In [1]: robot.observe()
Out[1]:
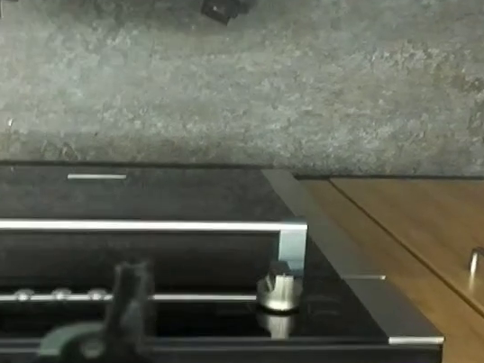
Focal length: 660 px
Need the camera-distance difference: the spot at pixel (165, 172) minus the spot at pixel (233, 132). about -10.2 inches
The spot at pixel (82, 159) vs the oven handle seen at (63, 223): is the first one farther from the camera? yes
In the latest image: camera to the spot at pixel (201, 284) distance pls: about 24.4 inches
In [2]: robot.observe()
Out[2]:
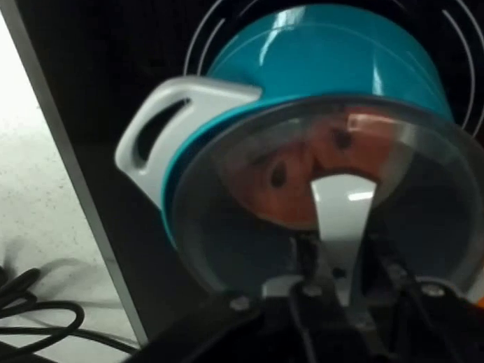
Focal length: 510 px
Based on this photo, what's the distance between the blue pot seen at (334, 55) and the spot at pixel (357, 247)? about 2.5 inches
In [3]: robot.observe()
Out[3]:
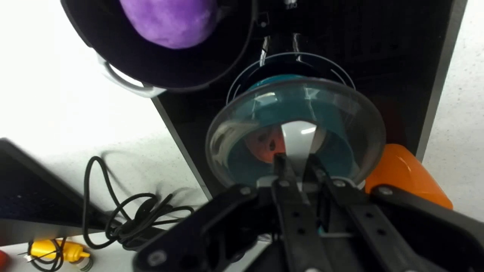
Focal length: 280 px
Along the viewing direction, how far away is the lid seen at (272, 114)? about 6.4 inches
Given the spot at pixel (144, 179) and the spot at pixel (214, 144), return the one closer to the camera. the spot at pixel (214, 144)
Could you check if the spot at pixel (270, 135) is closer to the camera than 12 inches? yes
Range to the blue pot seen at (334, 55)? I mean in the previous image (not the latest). about 6.5 inches
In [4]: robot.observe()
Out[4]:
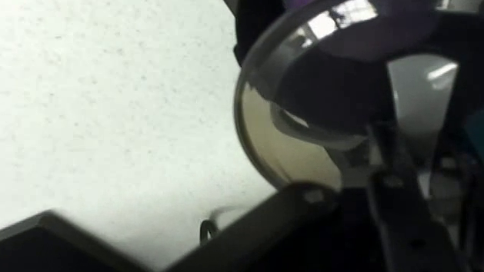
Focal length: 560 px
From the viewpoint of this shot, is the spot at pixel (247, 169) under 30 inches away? yes
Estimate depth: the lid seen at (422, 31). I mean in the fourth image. about 6.0 inches
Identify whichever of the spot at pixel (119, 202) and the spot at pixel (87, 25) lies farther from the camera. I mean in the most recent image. the spot at pixel (119, 202)
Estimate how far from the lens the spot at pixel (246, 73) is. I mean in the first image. about 46.6 inches
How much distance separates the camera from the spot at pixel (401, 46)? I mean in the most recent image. about 6.1 inches
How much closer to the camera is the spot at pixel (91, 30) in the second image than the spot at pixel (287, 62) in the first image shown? 37.3 inches
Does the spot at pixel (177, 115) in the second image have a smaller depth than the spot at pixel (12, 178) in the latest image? yes
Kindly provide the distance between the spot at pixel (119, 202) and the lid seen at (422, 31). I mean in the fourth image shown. about 14.2 inches
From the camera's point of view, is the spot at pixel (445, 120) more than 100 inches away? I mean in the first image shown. no
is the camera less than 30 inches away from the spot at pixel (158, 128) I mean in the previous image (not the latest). yes
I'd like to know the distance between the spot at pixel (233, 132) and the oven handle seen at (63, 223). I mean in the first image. about 24.5 inches
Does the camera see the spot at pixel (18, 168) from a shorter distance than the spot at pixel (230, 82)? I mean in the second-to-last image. no
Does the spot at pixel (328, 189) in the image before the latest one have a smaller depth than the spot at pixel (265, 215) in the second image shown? yes
